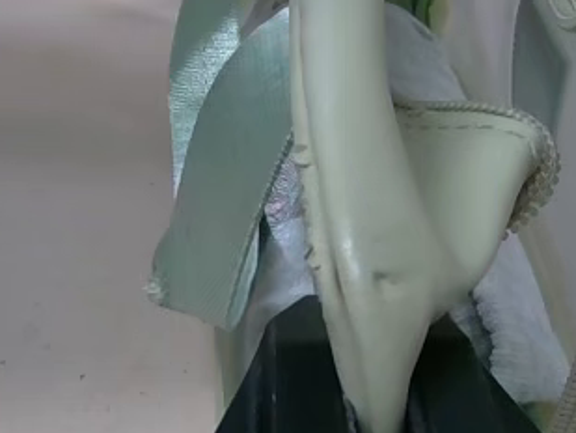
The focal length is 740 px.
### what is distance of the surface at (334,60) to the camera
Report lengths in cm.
Close to 7.7 centimeters.

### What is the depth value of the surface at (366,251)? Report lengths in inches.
Close to 2.7 inches.

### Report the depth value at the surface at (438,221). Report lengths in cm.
7.5 centimeters from the camera.

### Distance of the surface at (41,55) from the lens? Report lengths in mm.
309 millimeters from the camera.

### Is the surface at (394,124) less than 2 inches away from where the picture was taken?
No

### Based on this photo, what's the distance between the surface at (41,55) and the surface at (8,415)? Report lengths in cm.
It's about 16.5 centimeters.

